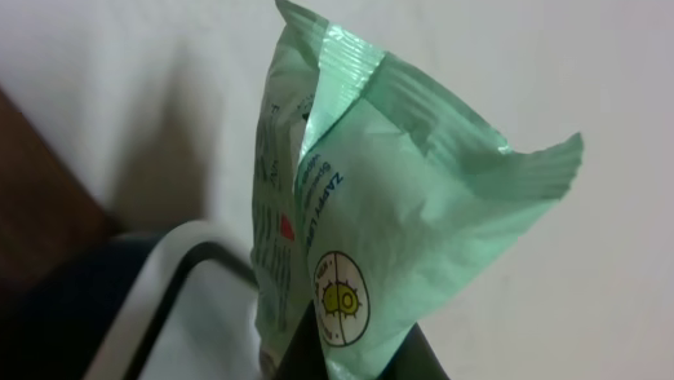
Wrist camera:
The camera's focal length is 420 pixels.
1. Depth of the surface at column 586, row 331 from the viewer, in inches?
~10.0 inches
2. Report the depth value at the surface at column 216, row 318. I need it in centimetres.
~14.8 centimetres
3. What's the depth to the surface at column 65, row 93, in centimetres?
~19.8 centimetres
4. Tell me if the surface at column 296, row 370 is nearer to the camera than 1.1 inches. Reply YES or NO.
NO
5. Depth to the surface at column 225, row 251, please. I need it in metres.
~0.152 metres
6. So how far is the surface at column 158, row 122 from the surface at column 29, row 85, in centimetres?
~5.9 centimetres
